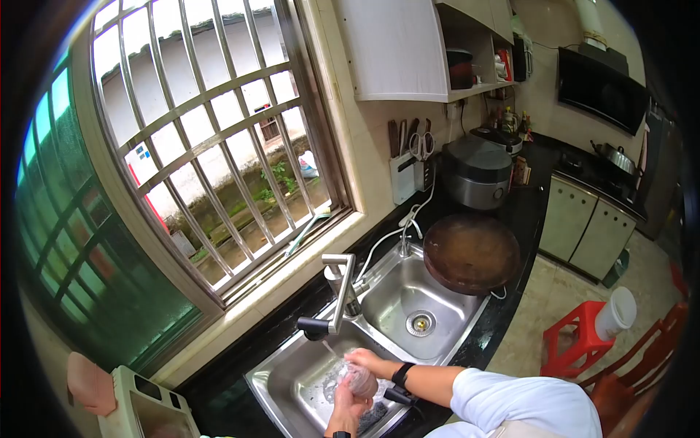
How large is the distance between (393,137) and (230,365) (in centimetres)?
94.5

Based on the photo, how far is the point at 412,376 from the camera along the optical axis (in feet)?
1.239

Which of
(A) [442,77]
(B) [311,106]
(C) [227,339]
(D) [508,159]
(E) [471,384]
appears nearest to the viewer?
(E) [471,384]

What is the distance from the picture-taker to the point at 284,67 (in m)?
0.530

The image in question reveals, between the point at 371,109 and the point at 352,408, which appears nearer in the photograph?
the point at 352,408

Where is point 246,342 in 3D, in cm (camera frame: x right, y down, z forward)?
(-34.5, 35.1, 58.6)

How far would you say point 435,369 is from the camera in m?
0.354

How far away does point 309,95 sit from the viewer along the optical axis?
59.2 centimetres

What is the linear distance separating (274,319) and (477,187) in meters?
0.864

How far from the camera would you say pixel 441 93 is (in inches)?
15.04

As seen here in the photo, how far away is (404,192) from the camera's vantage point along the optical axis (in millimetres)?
854

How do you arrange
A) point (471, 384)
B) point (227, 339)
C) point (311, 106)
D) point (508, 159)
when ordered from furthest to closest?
1. point (508, 159)
2. point (311, 106)
3. point (227, 339)
4. point (471, 384)

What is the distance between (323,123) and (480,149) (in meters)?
0.627

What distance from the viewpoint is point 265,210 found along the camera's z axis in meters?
3.956

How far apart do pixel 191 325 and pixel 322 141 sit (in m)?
0.725

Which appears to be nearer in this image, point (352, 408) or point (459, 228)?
point (352, 408)

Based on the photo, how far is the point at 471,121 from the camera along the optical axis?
4.156 feet

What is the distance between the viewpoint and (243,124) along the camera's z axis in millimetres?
536

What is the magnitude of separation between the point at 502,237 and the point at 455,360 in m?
0.466

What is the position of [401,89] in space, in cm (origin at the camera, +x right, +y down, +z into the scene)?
(11.0, -33.3, 44.8)

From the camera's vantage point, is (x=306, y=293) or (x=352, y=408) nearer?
(x=352, y=408)

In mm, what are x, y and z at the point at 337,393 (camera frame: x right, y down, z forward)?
(-38, 354, 394)

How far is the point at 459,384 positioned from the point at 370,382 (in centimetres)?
21.3
